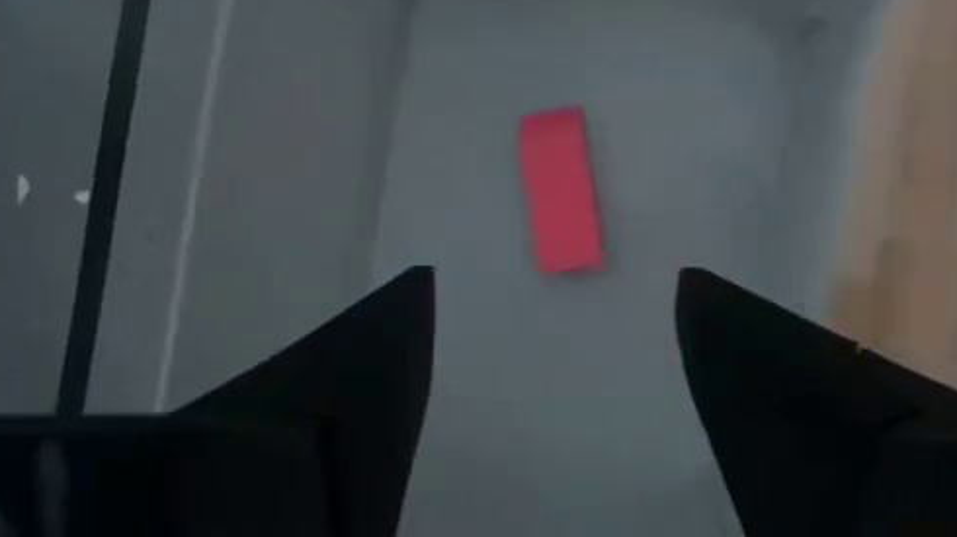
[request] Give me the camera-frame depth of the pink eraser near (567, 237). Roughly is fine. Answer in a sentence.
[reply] Looking through the camera, the pink eraser near (567, 237) is about 19 centimeters away.
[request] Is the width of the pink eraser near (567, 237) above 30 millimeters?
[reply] No.
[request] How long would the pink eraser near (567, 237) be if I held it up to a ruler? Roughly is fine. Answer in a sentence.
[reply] A ruler laid along the pink eraser near (567, 237) would read about 5 centimeters.
